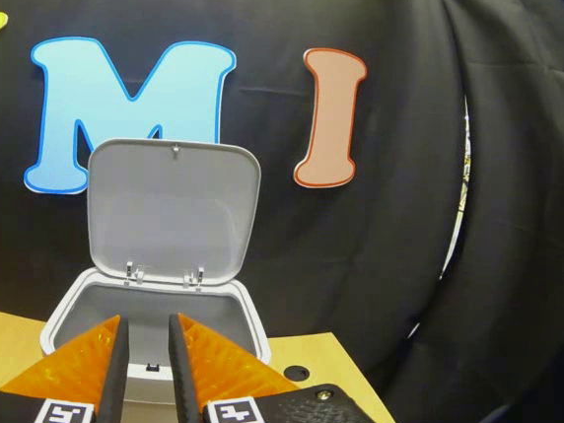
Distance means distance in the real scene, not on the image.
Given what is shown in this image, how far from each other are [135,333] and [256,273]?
29.0 cm

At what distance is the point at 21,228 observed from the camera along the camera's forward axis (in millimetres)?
412

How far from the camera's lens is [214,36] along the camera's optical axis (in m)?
0.465

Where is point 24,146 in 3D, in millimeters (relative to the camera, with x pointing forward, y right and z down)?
(376, -414, -121)

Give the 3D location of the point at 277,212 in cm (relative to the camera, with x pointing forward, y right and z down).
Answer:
(60.7, -0.8, 0.2)

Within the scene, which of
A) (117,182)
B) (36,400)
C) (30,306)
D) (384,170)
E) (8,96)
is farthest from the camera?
(384,170)

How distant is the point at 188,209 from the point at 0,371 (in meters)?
0.466

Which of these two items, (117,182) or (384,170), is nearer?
(117,182)

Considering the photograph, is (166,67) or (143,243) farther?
(166,67)

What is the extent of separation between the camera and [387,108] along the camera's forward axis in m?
0.646

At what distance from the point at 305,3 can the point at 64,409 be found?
0.717 m

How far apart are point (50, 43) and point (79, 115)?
165 mm

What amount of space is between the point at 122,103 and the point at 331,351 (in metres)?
0.736

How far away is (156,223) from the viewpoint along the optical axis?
340mm

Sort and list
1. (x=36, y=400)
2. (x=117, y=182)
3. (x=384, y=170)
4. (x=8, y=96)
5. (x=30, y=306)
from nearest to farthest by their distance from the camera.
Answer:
1. (x=36, y=400)
2. (x=117, y=182)
3. (x=8, y=96)
4. (x=30, y=306)
5. (x=384, y=170)

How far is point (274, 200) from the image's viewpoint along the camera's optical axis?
23.50 inches

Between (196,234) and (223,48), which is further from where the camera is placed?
(223,48)

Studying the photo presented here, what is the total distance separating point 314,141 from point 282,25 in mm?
259

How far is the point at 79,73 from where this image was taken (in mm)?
380

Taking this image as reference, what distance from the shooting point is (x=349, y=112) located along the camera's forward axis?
0.606m

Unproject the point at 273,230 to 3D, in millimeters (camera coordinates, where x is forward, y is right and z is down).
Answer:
(616, -15, 41)

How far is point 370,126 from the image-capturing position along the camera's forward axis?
0.640 metres

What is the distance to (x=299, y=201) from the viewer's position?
61.9 centimetres
